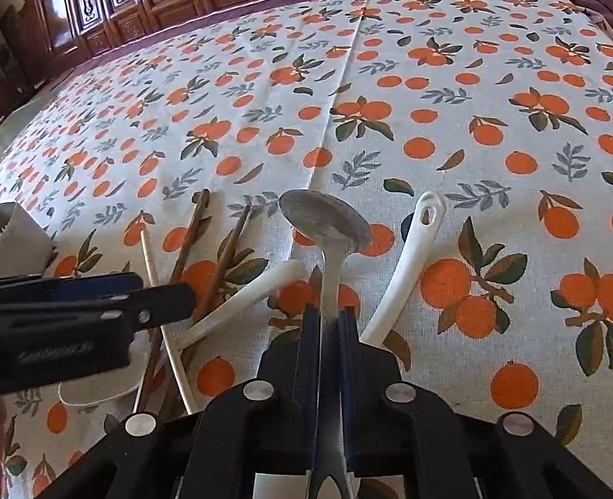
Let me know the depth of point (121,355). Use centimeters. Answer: ~11.5cm
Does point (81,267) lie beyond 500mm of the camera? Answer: no
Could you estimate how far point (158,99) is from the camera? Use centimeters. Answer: ~40.9cm
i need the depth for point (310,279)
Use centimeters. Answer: ~19.4cm
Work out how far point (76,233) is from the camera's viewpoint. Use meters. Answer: ~0.286m
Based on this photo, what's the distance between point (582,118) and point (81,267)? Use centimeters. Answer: ~39.4cm
